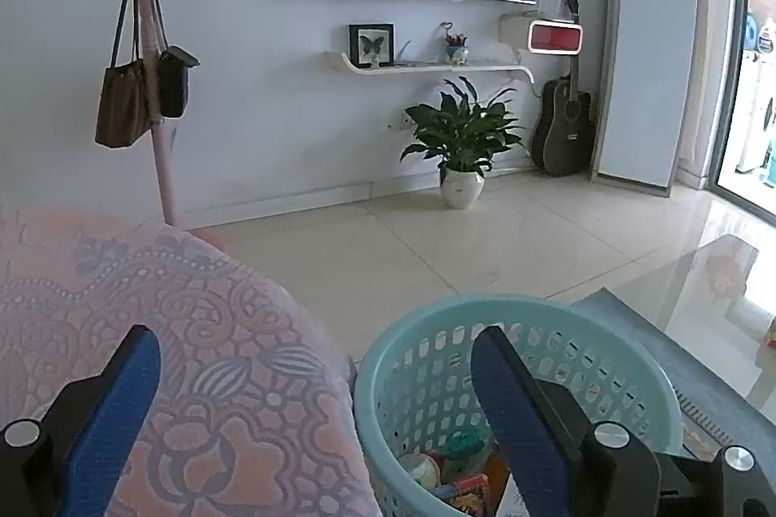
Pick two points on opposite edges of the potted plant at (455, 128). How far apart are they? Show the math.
Physical size ≈ 36.0 cm
Endpoints: (422, 104), (493, 157)
Size in the image = sqrt((493 - 422)^2 + (157 - 104)^2) = 89 px
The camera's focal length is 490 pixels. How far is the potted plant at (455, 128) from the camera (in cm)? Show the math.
Depth = focal length * physical size / size in the image = 490 * 36.0 / 89 = 198.2 cm
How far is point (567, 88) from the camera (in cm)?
224.1
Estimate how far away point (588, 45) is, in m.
2.263
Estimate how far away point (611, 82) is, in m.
2.126
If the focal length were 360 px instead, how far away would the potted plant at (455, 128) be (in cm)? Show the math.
Depth = focal length * physical size / size in the image = 360 * 36.0 / 89 = 145.6 cm
